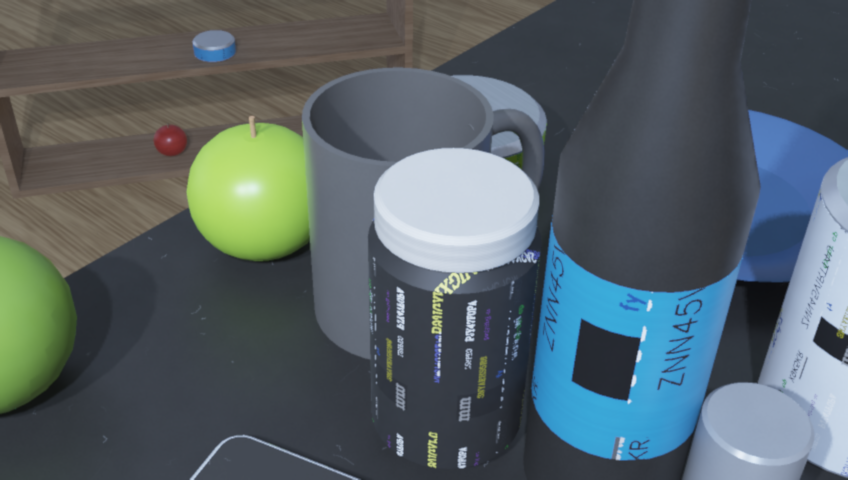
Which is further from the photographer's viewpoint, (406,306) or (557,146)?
(557,146)

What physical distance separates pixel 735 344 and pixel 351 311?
171mm

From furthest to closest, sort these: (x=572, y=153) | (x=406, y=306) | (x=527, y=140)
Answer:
(x=527, y=140)
(x=406, y=306)
(x=572, y=153)

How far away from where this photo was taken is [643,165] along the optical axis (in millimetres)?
273

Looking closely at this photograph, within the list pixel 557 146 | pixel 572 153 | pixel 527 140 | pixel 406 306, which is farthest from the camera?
pixel 557 146

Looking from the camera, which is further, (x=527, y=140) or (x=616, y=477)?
(x=527, y=140)

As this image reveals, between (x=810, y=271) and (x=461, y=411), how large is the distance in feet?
0.443

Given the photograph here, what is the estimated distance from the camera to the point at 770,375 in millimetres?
393

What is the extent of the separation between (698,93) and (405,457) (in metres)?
0.185

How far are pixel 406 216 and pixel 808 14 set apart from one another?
1.664 feet

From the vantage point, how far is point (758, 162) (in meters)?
0.548

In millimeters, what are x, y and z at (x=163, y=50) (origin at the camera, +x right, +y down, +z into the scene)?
(-544, -396, 2069)

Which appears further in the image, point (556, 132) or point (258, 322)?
point (556, 132)

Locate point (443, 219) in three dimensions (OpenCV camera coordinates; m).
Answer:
(0.006, -0.007, 0.319)

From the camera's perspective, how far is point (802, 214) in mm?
512

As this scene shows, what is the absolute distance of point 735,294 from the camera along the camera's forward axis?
0.467 metres

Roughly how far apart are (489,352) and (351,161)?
88 millimetres

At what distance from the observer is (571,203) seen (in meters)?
0.293

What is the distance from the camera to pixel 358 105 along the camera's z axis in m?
0.428

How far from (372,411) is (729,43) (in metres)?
0.203

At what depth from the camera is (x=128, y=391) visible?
411mm

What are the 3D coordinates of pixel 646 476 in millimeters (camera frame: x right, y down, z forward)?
(77, 82, 344)

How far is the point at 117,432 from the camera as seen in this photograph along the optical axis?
1.292 feet
